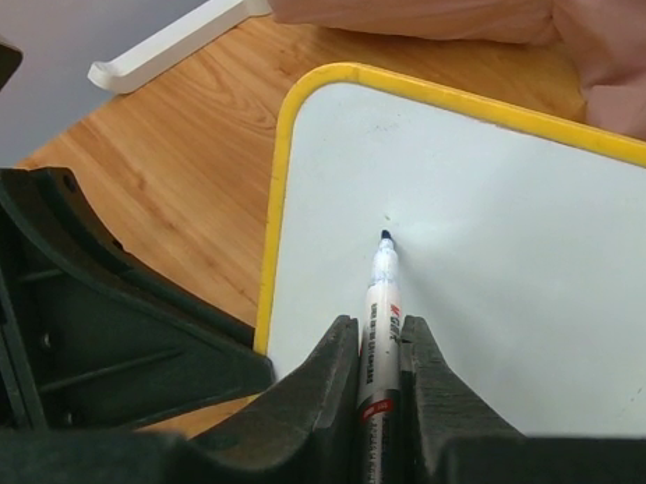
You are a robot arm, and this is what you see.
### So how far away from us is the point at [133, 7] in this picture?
The camera is 610 mm from the point at [133, 7].

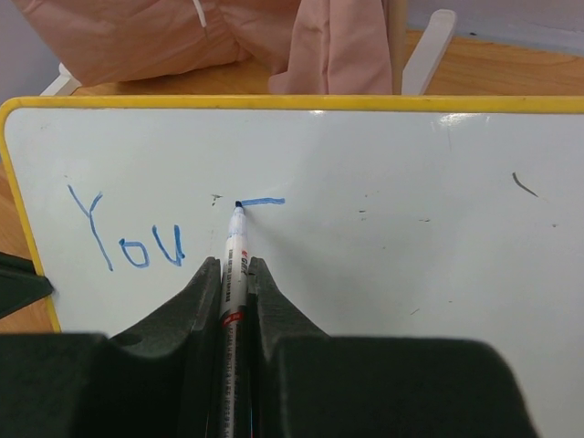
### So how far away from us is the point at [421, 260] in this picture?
The camera is 184 mm from the point at [421, 260].

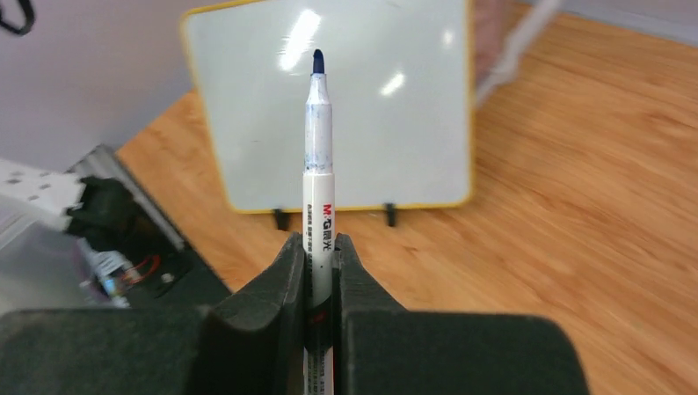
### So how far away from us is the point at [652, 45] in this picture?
The camera is 575 mm from the point at [652, 45].

